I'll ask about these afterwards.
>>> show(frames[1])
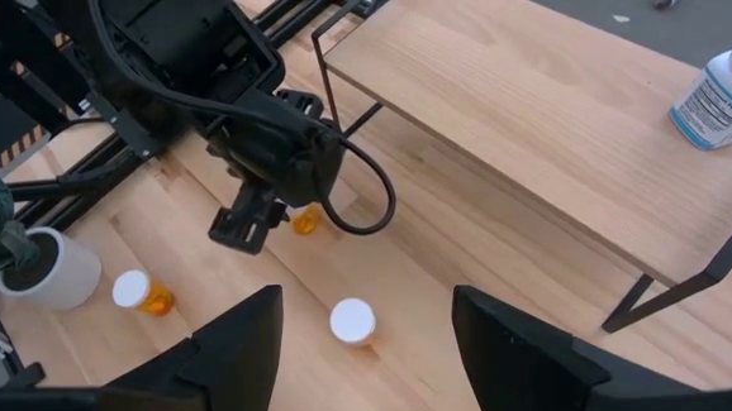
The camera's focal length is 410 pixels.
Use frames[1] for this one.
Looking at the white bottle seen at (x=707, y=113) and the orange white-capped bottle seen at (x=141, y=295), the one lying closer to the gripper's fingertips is the white bottle.
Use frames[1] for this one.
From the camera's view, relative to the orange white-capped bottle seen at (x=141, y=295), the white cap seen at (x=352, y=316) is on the right.
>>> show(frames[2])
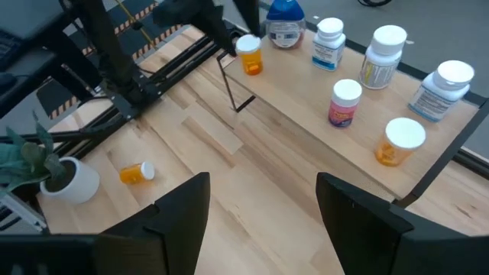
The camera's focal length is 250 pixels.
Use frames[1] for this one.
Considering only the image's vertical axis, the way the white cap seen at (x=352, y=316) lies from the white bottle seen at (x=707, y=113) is down.
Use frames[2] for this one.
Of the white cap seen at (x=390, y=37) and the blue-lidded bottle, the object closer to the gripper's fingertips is the white cap.
